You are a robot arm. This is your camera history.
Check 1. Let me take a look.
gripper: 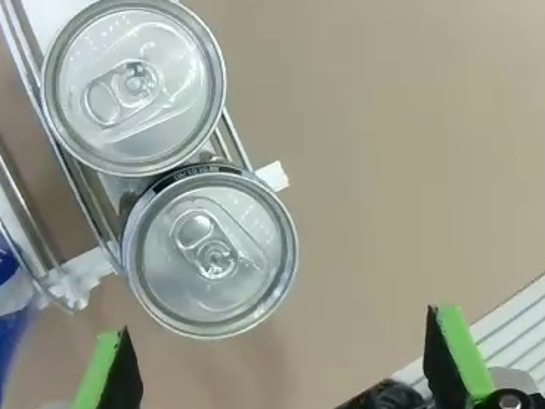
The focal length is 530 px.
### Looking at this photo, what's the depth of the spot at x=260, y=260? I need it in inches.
6.5 inches.

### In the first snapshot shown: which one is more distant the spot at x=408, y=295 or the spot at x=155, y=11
The spot at x=408, y=295.

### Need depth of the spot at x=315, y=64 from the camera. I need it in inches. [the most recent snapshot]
12.3 inches.

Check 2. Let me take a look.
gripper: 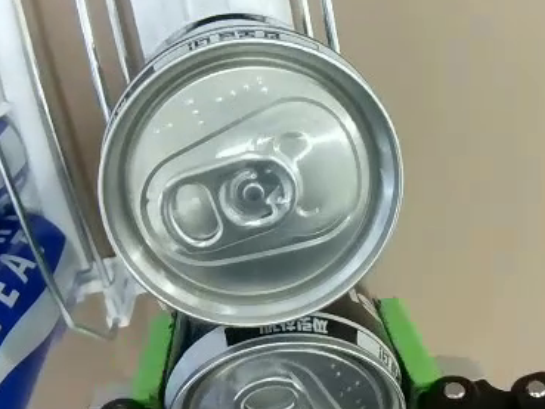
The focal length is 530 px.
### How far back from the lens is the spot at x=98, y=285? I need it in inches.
9.8 inches.

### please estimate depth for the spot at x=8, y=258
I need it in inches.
7.3 inches.

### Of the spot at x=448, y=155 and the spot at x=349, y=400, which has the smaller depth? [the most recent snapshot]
The spot at x=349, y=400.

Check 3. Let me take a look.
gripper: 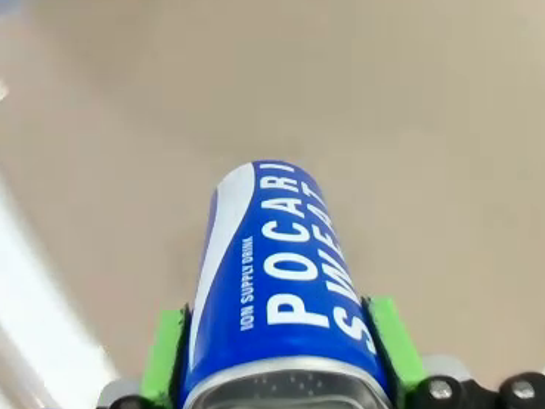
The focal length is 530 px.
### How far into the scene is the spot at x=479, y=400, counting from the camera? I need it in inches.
4.0 inches.

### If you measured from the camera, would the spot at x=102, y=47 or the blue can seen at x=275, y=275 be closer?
The blue can seen at x=275, y=275.

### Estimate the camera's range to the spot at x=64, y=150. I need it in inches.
17.9 inches.

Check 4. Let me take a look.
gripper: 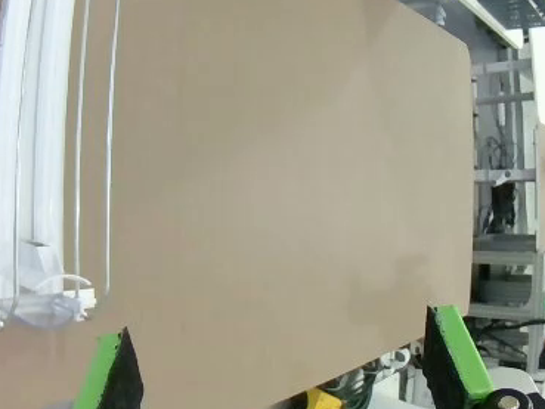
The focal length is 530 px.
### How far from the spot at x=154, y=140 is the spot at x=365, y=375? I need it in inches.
28.8 inches.

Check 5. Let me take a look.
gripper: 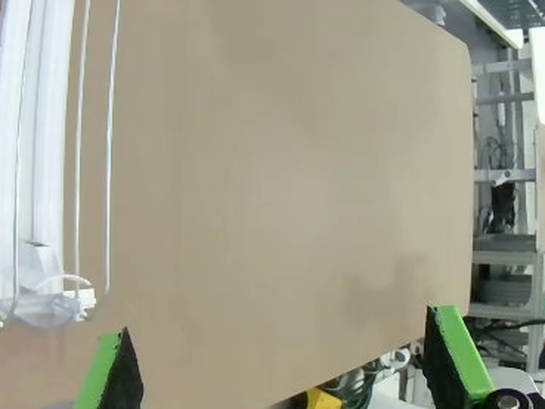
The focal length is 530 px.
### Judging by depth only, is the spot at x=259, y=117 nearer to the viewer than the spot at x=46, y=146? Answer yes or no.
No.

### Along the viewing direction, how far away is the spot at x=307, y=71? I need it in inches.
26.4 inches.

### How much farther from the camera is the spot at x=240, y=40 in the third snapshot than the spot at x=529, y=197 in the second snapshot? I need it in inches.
7.8 inches.

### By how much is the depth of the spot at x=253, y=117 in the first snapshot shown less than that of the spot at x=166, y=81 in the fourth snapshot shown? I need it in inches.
7.8 inches.

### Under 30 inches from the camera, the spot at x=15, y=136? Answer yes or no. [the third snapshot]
Yes.

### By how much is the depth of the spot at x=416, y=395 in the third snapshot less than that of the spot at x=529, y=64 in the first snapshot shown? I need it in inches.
10.1 inches.

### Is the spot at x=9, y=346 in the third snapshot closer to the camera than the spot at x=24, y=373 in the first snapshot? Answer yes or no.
No.

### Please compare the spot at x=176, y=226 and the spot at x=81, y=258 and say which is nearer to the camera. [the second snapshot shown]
The spot at x=176, y=226.

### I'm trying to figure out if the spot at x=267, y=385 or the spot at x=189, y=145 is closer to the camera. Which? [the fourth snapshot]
The spot at x=189, y=145.

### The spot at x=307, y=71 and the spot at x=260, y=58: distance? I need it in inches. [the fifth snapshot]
3.5 inches.

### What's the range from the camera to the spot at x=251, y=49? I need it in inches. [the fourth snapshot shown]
23.3 inches.

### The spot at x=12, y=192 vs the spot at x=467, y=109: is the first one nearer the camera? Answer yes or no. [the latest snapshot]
Yes.

